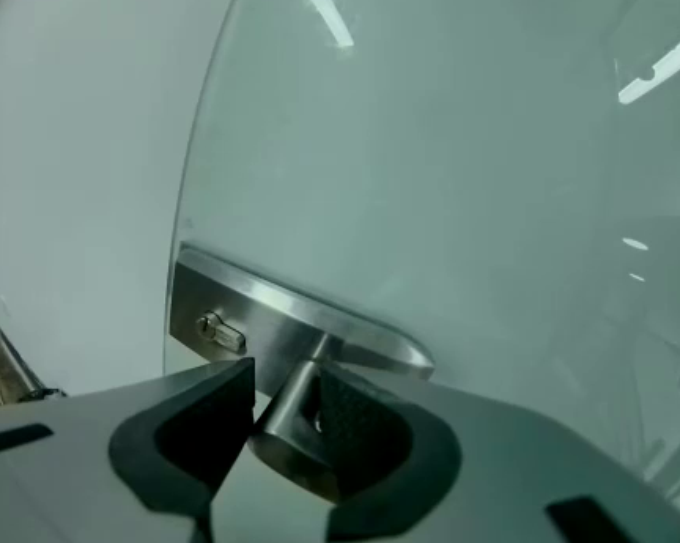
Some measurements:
[request] What distance is the spot at pixel [347, 79] from the camera at, in inches?
[reply] roughly 9.0 inches
[request] how far away is the spot at pixel [364, 177] from the camera in this shot
Measure in inches.
[reply] roughly 10.3 inches
[request] I'd like the distance from the camera to the spot at pixel [312, 129]. Measure in inches.
[reply] roughly 9.9 inches
